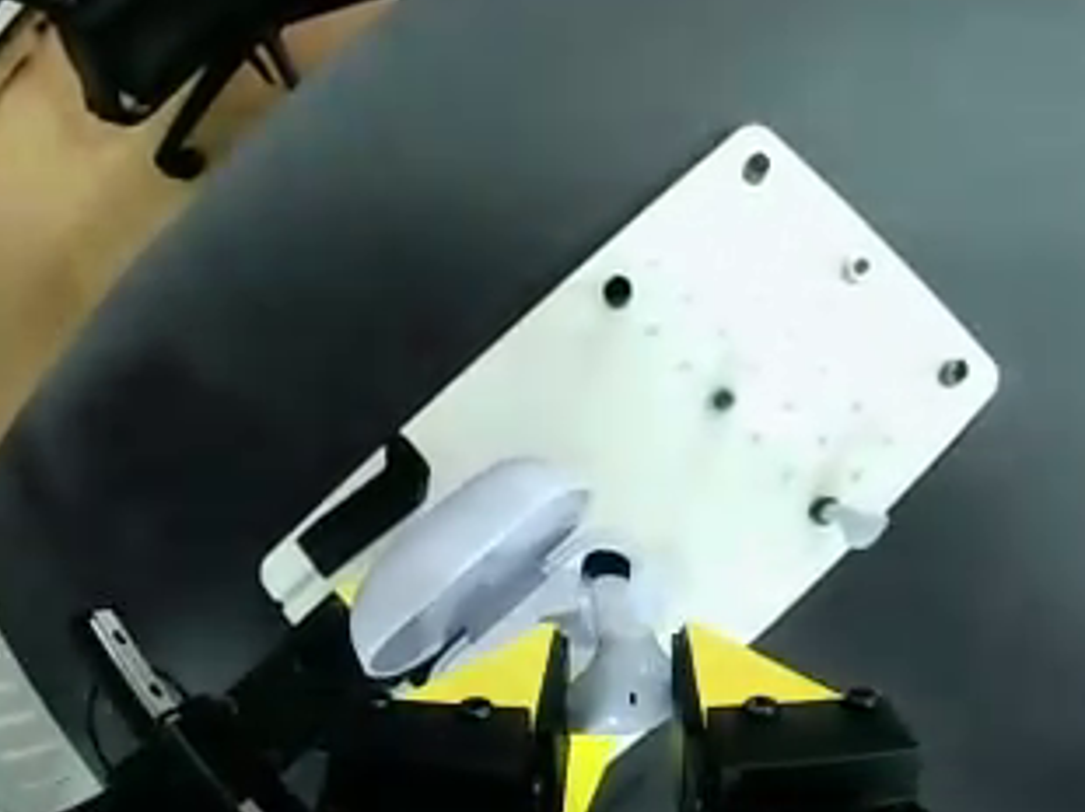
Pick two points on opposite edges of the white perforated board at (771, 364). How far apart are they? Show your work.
Actual size ≈ 17.1 cm
Opposite edges: (593, 525), (894, 254)
Size in the image = √((894 - 593)² + (525 - 254)²) = 405 px
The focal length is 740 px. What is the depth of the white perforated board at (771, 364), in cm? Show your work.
Depth = focal length · actual size / size in the image = 740 · 17.1 / 405 = 31.2 cm
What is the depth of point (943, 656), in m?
0.286
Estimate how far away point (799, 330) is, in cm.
30.1
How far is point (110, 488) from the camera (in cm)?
30.0
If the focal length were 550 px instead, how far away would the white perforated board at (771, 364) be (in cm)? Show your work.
Depth = focal length · actual size / size in the image = 550 · 17.1 / 405 = 23.2 cm
